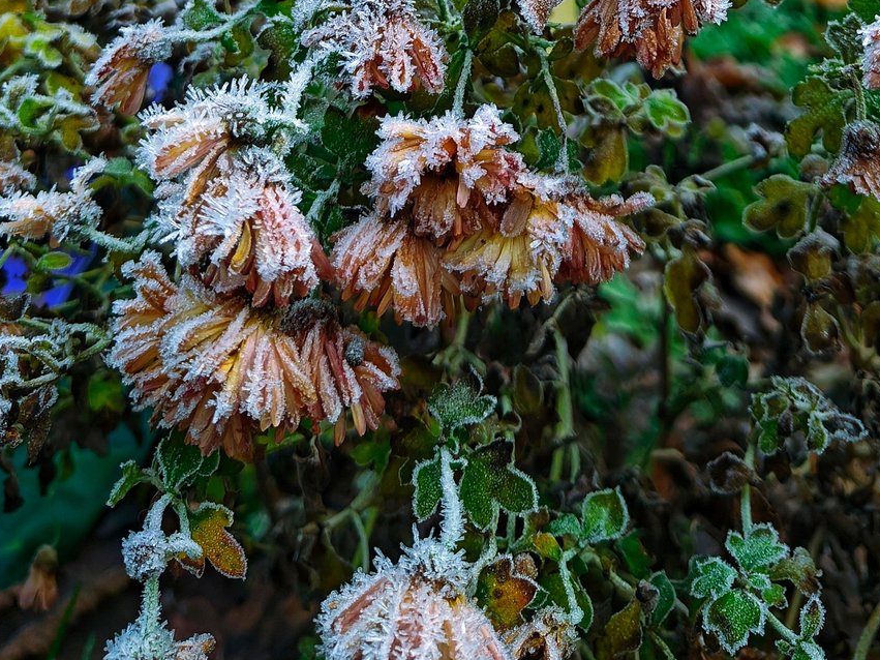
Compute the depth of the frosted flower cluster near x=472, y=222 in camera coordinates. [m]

0.375 m

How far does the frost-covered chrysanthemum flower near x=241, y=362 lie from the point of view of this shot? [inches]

14.4 in

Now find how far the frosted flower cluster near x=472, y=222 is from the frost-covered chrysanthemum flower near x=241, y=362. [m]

0.067 m

